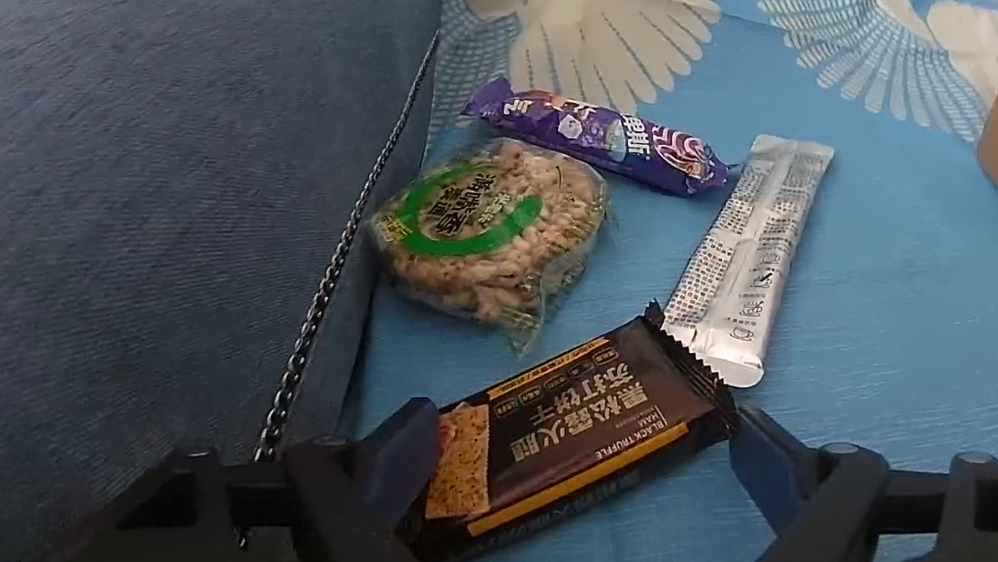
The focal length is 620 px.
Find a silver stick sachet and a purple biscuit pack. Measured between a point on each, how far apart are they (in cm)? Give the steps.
Silver stick sachet: pixel (746, 255), depth ≈ 21.8 cm
Purple biscuit pack: pixel (595, 139), depth ≈ 25.6 cm
Difference across the image ≈ 7.3 cm
Depth difference = 25.6 - 21.8 = 3.8 cm
Distance = √(difference across the image² + depth difference²) = √(7.3² + 3.8²) = 8.2 cm
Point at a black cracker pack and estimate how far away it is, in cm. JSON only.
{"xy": [575, 446], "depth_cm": 15.4}
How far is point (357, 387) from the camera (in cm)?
19.7
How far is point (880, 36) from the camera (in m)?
0.365
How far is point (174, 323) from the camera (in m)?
0.095
